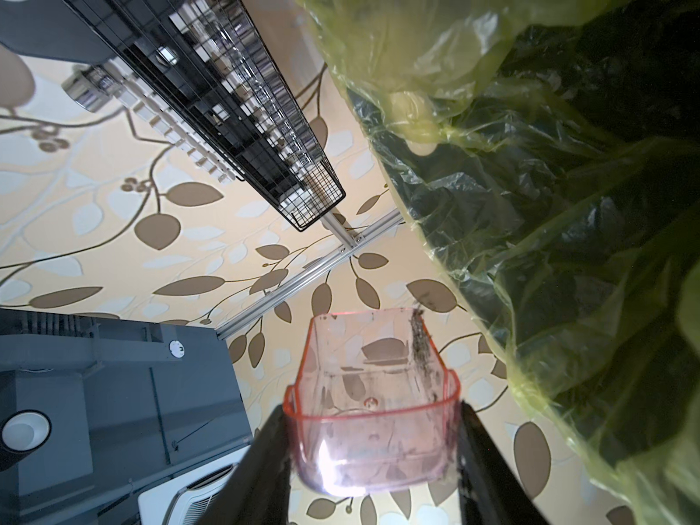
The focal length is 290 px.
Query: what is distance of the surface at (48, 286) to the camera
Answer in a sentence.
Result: I'd estimate 58.6 cm.
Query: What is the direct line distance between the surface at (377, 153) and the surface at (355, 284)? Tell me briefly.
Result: Close to 74.6 cm.
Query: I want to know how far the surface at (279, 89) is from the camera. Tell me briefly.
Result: 27.9 cm or so.
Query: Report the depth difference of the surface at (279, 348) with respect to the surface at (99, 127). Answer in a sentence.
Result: It's 59.9 cm deeper.
